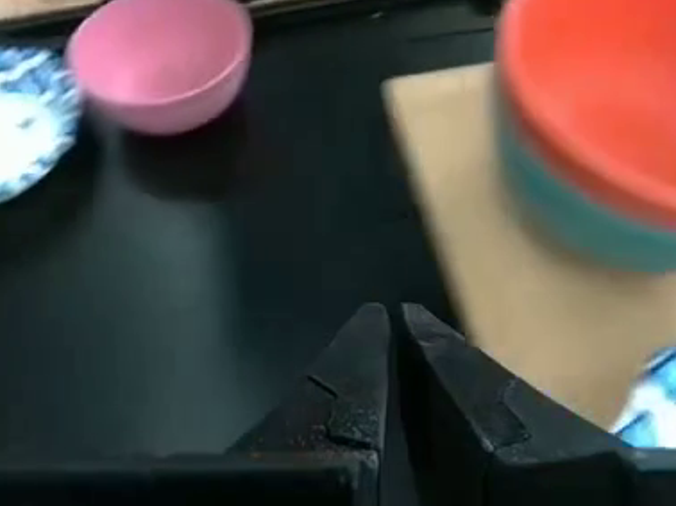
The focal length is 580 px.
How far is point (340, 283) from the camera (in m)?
0.445
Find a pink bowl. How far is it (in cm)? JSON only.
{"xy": [158, 54], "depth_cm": 54.1}
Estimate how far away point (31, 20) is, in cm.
59.4
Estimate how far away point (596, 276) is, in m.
0.277
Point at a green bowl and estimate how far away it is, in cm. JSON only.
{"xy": [623, 242], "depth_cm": 23.1}
